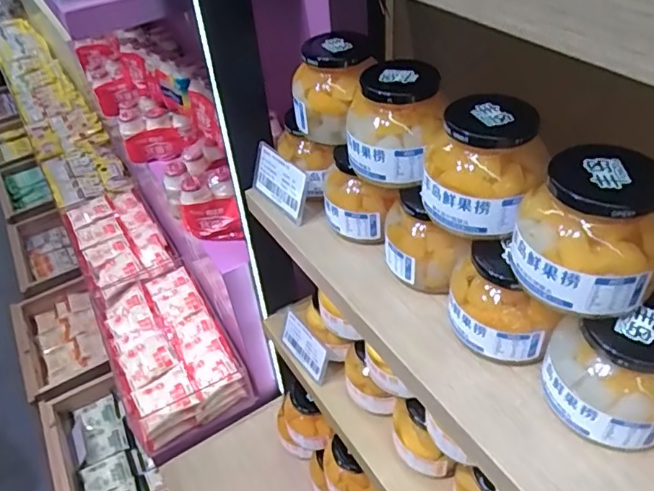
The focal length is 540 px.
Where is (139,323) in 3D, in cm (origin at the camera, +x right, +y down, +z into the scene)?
(-33.4, 13.9, 96.1)

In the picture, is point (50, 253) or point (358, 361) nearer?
point (358, 361)

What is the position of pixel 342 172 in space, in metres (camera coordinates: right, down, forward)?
(0.015, -0.070, 0.517)

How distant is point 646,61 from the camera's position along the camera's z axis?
175 mm

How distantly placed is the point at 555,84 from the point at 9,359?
1.87m

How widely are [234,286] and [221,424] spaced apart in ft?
0.92

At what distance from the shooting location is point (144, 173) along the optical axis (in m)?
1.34

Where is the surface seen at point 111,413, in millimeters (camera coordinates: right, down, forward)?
(-472, 368, 1179)

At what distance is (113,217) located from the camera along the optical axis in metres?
1.19

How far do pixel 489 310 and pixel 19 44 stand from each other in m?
2.29

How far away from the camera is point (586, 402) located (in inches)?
13.80

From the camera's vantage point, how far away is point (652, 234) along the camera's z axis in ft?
1.03

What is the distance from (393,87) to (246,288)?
418mm

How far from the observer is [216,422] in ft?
2.91

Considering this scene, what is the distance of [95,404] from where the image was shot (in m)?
1.18

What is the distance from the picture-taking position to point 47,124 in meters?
1.56

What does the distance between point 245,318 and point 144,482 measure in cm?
49.5

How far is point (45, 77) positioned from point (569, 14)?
2.04m

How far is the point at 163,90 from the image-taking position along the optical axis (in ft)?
2.94

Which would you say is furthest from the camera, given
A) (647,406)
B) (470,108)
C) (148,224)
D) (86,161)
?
(86,161)

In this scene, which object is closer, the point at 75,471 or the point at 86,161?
the point at 75,471

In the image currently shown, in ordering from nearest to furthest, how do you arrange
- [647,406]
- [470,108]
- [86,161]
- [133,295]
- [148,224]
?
[647,406] → [470,108] → [133,295] → [148,224] → [86,161]

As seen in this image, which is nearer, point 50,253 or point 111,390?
point 111,390
